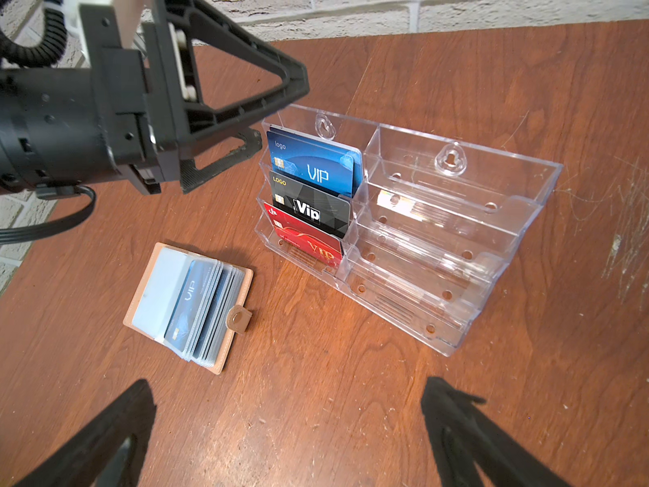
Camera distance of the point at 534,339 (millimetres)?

216 millimetres

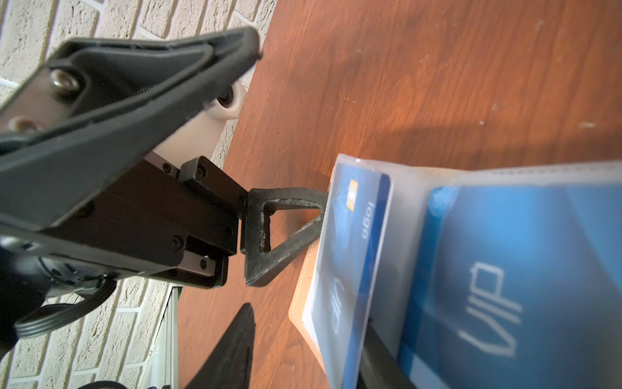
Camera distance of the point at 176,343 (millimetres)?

395 millimetres

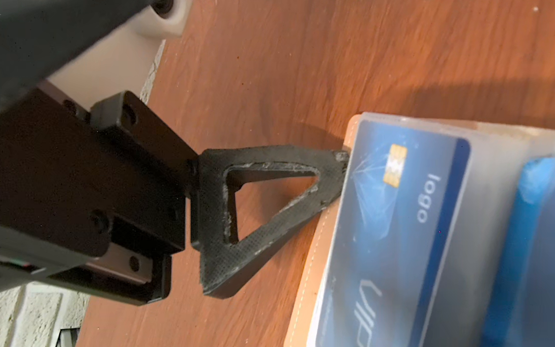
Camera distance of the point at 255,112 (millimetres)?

223 millimetres

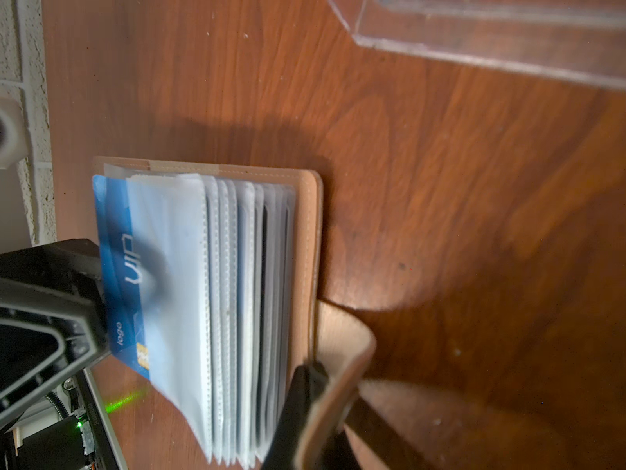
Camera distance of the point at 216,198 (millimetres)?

77 millimetres

